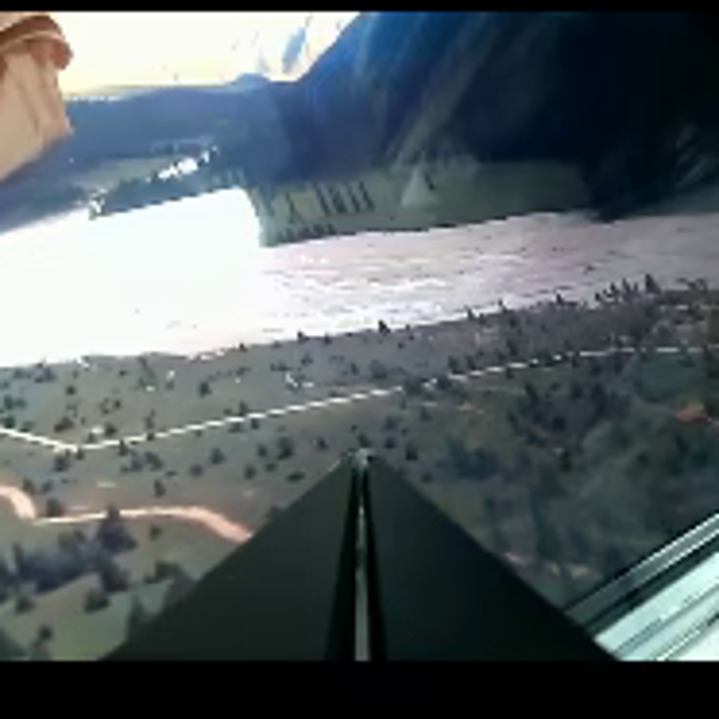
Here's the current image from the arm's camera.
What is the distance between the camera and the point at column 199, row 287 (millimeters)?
622 mm, roughly.

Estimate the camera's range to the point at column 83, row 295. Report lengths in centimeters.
Estimated at 58.3 cm.

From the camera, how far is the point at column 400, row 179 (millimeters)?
Close to 737 mm.

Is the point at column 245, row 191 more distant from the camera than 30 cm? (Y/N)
Y

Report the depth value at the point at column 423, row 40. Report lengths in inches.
Close to 29.3 in.

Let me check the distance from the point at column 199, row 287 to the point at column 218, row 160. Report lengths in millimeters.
It's about 95 mm.

